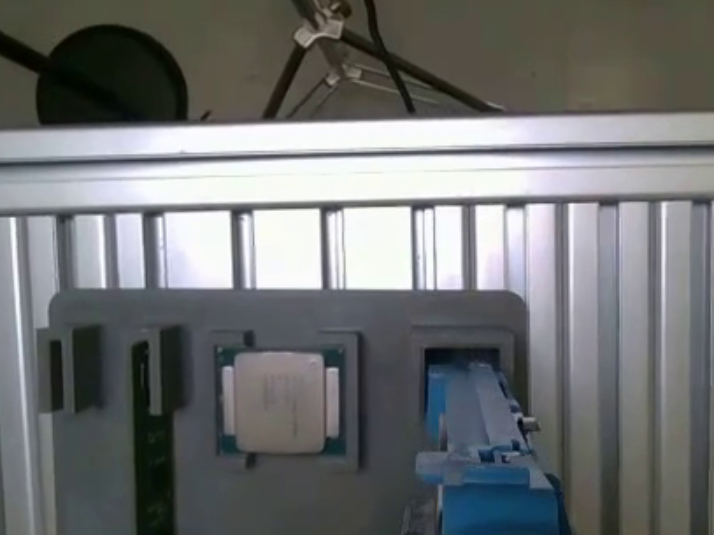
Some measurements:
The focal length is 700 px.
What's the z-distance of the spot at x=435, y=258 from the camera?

It's 30.1 cm away.

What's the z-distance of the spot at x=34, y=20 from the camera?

It's 115.5 cm away.

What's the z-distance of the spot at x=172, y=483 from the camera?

It's 30.0 cm away.

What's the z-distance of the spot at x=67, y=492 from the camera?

It's 30.6 cm away.

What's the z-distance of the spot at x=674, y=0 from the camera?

It's 105.9 cm away.

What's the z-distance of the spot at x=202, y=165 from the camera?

It's 31.1 cm away.

